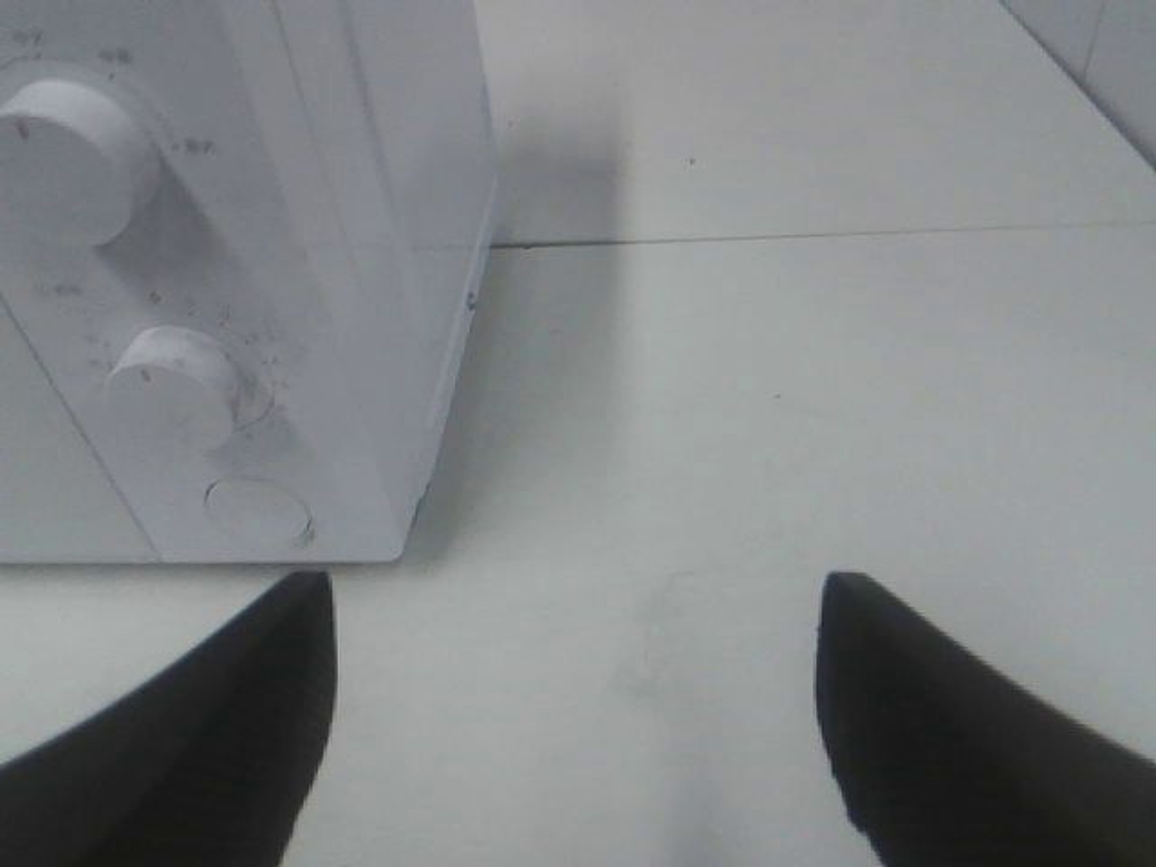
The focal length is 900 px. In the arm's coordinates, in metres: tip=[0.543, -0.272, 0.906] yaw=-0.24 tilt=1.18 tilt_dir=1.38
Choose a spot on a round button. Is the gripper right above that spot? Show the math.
Round button: at (78, 158)
Spot straight below the gripper: below the image
Error right in the image ≈ -0.114 m
Error up in the image ≈ 0.128 m
Image right, in the arm's axes = (cos(yaw), sin(yaw)) = (cos(-0.24), sin(-0.24)) = (0.971, -0.238)
Image up, in the arm's axes = (-sin(yaw), cos(yaw)) = (0.238, 0.971)
Move = error right × image right + error up × image up = -0.114 × (0.971, -0.238) + 0.128 × (0.238, 0.971) = (-0.080, 0.151) m
Target = tip + move = (0.543, -0.272) + (-0.080, 0.151) = (0.463, -0.121) m
Length of the move = √((-0.080)² + 0.151²) = 0.171 m
Lined up (within 0.02 m)? 0.171 ≥ 0.02, so no
